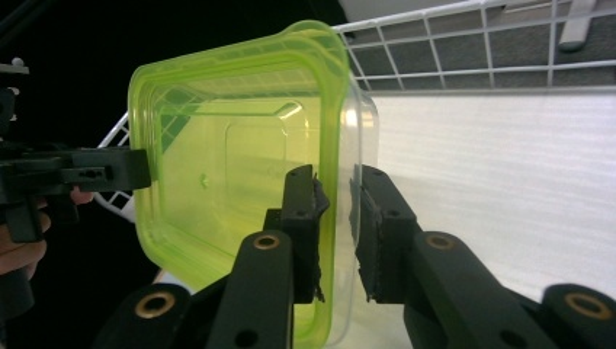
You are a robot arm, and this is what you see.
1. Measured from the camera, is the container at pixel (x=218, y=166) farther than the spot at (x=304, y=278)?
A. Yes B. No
A
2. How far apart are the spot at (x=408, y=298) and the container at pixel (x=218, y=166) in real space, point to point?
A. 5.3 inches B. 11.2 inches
A
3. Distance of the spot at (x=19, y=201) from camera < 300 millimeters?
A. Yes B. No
A
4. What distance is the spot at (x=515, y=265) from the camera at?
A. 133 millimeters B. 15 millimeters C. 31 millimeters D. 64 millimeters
A
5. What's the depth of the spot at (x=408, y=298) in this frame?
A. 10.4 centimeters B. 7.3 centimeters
B
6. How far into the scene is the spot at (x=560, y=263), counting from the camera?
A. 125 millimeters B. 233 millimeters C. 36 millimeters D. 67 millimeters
A
